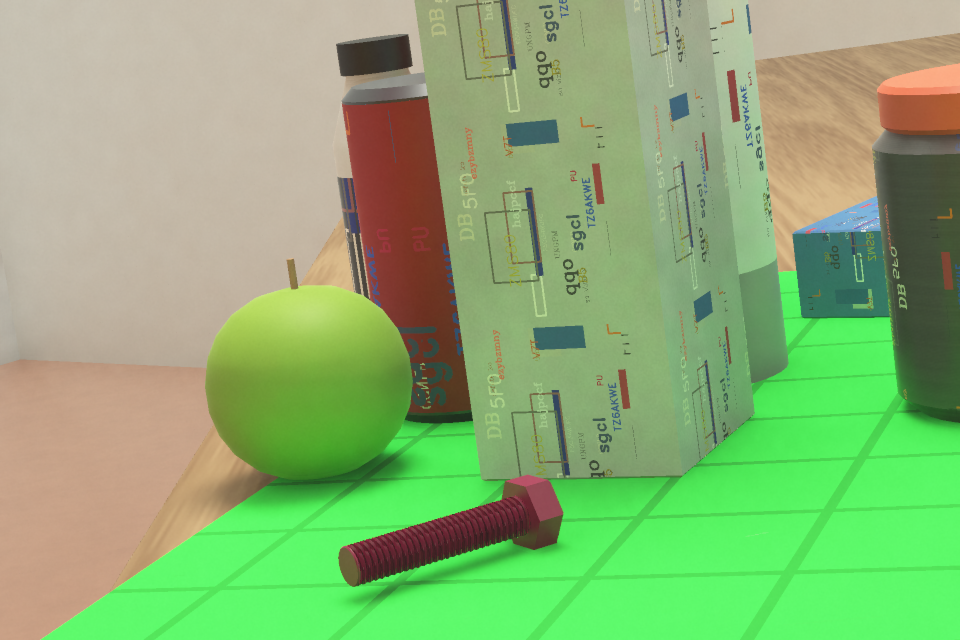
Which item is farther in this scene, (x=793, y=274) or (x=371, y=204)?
(x=793, y=274)

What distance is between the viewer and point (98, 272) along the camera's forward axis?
4.687 metres

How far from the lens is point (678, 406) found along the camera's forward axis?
0.697 meters

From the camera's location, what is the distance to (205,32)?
169.89 inches

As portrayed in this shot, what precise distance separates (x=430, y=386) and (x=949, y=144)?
214 mm

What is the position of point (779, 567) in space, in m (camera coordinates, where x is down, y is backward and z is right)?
(0.065, -0.596, 0.079)

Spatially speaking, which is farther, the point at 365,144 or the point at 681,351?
the point at 365,144

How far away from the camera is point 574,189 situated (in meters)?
0.691

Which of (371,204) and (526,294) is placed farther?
(371,204)

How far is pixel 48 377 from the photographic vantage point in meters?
4.667

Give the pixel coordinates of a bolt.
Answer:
[459,533]

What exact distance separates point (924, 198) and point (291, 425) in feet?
0.697

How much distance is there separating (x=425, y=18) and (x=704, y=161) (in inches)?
4.06

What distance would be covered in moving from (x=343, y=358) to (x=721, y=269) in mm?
126

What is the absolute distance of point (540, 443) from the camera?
71.5 cm

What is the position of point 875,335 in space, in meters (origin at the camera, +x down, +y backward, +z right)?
(0.006, -0.864, 0.151)

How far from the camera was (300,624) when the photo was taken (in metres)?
0.603

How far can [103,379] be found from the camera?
456.1 centimetres
